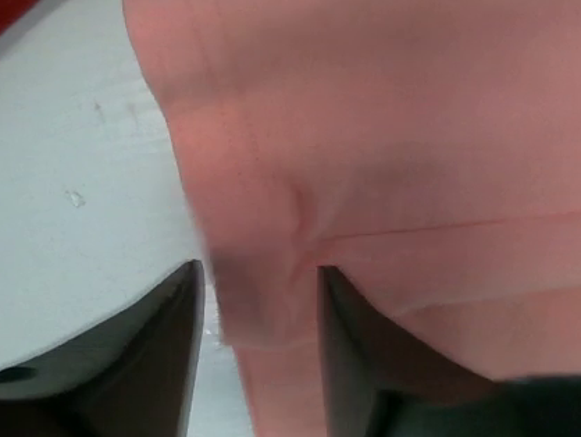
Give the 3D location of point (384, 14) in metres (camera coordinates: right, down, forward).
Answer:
(0.026, -0.057, 0.151)

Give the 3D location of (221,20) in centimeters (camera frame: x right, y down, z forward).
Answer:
(-2.0, -5.6, 15.3)

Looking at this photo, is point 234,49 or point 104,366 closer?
point 104,366

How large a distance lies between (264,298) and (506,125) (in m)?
0.092

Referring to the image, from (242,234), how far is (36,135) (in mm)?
76

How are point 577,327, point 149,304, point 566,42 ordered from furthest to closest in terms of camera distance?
point 577,327
point 566,42
point 149,304

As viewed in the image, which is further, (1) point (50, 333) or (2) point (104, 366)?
(1) point (50, 333)

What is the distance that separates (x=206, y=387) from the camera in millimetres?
194

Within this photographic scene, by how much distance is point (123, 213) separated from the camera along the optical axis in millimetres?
182

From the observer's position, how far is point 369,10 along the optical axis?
0.151m

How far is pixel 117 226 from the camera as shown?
0.183 m

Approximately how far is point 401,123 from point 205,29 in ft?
0.210

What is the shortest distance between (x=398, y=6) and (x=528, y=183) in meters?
0.065

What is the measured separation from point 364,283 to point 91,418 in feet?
0.403

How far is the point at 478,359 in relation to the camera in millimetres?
181

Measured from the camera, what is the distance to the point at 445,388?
0.227 ft

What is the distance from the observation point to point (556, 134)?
0.160 metres

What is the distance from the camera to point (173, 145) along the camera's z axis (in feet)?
0.567

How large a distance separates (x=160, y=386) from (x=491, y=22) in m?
0.129

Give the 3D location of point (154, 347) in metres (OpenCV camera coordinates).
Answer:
(-0.023, 0.021, 0.091)

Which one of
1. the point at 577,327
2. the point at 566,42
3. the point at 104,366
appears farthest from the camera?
the point at 577,327

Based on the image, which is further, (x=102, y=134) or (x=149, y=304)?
(x=102, y=134)

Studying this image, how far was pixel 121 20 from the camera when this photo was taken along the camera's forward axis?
16.7 cm
